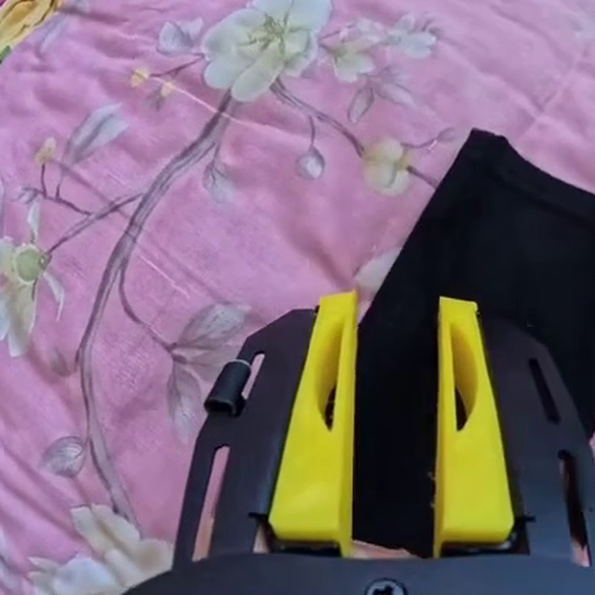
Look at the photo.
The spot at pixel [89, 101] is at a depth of 29.1 cm.
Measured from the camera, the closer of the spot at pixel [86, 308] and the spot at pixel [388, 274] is the spot at pixel [388, 274].
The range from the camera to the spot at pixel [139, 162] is 26.1 cm.
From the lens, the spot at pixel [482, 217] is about 21.1 cm away.
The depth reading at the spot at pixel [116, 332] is 24.2 cm.
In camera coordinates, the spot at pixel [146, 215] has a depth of 25.2 cm.
